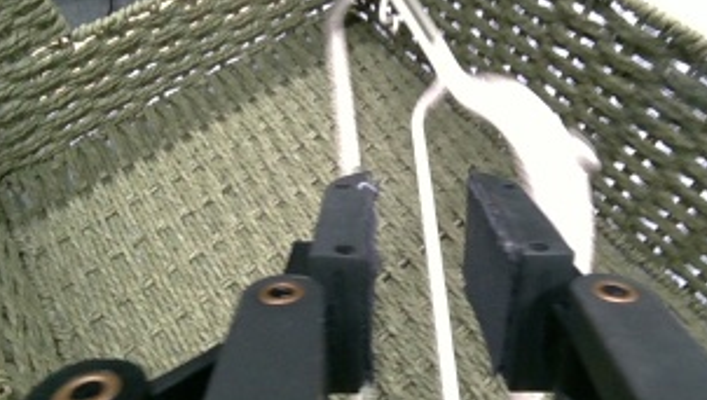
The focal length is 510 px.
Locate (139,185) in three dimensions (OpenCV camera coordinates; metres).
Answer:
(-0.122, -0.008, 0.298)

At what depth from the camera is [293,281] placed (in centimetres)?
7.8

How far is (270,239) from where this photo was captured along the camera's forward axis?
270 millimetres

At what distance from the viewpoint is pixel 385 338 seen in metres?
0.23

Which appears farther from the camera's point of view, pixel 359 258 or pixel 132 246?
pixel 132 246

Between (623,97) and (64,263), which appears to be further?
(64,263)

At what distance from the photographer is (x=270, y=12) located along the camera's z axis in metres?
0.34

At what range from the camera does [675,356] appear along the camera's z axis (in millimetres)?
58

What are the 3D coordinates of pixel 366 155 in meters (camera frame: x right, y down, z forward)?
(0.008, -0.026, 0.295)

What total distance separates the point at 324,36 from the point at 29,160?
0.20 meters

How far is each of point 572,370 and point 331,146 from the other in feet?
0.79

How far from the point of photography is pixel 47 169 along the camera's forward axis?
30.9 cm

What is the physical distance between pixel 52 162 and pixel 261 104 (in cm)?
12.7

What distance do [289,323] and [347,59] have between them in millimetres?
295

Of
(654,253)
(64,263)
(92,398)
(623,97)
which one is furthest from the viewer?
(64,263)

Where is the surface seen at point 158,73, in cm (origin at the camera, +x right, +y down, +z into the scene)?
(-11.7, -7.6, 31.6)

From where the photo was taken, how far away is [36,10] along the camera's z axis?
257 millimetres

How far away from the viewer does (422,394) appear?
0.22m

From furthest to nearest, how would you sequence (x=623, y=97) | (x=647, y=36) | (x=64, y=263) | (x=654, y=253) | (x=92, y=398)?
(x=64, y=263) > (x=654, y=253) > (x=623, y=97) > (x=647, y=36) > (x=92, y=398)

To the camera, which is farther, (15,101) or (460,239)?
(15,101)

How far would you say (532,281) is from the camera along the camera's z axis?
0.08 meters

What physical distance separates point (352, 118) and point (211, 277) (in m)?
0.12

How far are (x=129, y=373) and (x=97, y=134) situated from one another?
290mm
